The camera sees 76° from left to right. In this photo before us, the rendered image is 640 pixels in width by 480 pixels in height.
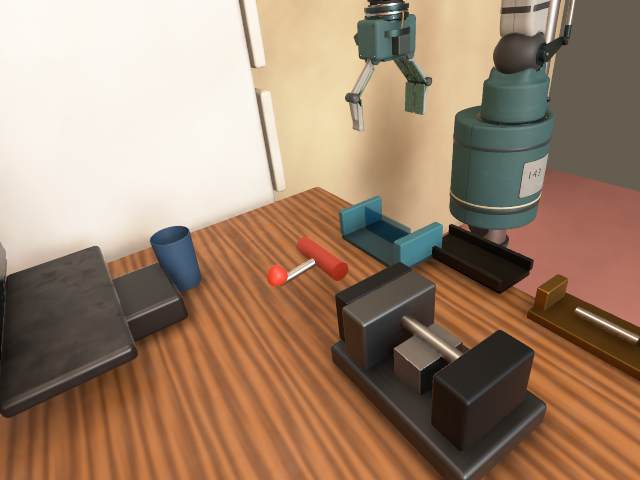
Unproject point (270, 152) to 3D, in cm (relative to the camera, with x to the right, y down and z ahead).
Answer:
(-14.5, -25.6, 119.0)

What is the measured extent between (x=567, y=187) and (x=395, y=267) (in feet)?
8.93

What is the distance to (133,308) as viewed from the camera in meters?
0.73

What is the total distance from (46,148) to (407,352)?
868mm

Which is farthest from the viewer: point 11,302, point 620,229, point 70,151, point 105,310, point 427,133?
point 620,229

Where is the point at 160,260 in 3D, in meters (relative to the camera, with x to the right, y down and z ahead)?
(-0.324, 0.042, 0.826)

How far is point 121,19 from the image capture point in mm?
873

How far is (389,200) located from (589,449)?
1664 mm

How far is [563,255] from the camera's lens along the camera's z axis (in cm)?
214.8

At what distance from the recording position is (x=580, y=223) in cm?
239.6

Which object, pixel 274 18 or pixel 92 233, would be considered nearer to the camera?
pixel 92 233

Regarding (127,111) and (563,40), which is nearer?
(127,111)

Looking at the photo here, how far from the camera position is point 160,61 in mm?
944

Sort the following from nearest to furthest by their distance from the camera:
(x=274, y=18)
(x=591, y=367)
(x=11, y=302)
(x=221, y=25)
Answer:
(x=591, y=367)
(x=11, y=302)
(x=221, y=25)
(x=274, y=18)

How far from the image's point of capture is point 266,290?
836 millimetres

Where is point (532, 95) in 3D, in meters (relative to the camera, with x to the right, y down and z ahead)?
(0.601, -0.408, 1.147)

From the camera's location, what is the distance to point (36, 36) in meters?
0.81

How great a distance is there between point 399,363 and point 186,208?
780 mm

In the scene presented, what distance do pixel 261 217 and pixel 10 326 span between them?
608mm

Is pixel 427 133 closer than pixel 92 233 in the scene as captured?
No

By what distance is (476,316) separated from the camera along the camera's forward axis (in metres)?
0.71

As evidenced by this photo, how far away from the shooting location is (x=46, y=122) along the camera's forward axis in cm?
86.9

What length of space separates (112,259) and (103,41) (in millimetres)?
517
